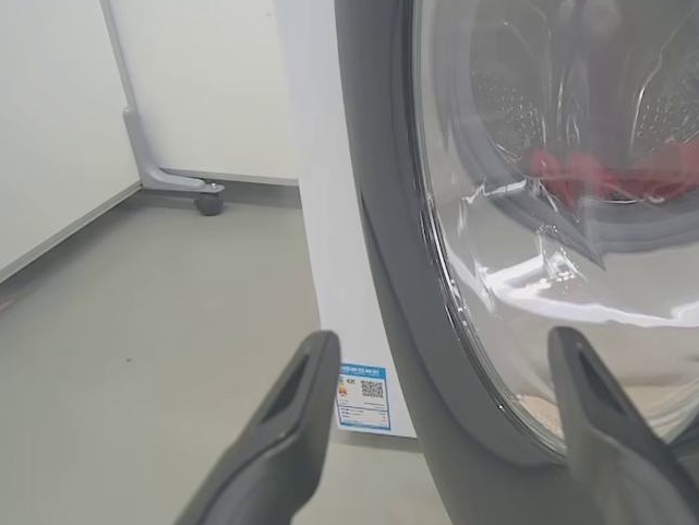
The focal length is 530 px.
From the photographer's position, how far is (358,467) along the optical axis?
0.588m

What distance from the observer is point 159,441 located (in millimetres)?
596

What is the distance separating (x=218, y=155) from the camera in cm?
110.8

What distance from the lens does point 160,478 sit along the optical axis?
0.559 meters

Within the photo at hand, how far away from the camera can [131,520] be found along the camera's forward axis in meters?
0.522

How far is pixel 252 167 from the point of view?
109.4cm

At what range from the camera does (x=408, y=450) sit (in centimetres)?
60.8

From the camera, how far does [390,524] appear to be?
53.5cm

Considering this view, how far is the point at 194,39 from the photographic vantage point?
1.008 meters
